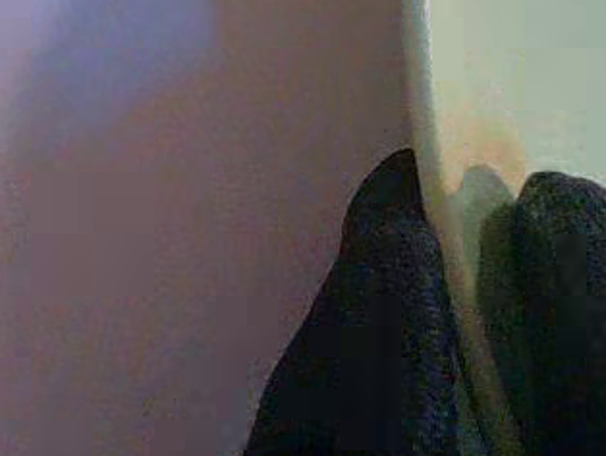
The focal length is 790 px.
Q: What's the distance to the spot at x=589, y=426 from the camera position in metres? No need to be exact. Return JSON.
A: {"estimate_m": 0.06}
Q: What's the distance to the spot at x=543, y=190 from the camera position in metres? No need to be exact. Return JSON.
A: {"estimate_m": 0.08}
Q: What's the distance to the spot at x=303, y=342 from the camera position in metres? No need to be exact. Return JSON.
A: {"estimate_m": 0.07}
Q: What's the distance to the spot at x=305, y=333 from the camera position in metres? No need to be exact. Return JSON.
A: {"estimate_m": 0.07}
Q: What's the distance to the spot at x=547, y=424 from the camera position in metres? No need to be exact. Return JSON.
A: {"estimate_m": 0.07}
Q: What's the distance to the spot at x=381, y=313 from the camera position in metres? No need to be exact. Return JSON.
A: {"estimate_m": 0.07}
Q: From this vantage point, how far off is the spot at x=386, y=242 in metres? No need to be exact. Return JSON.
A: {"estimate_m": 0.08}
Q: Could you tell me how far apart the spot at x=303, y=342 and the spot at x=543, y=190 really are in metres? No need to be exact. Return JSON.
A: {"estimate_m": 0.03}
